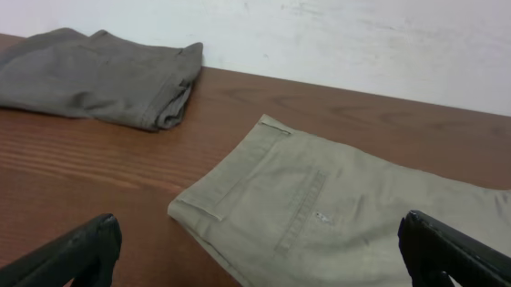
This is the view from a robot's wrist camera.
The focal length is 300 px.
What is the Euclidean distance from the gripper fingertips to the khaki shorts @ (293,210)? No need to be exact. Answer in a sentence.
The gap from the gripper tips to the khaki shorts is around 23 centimetres.
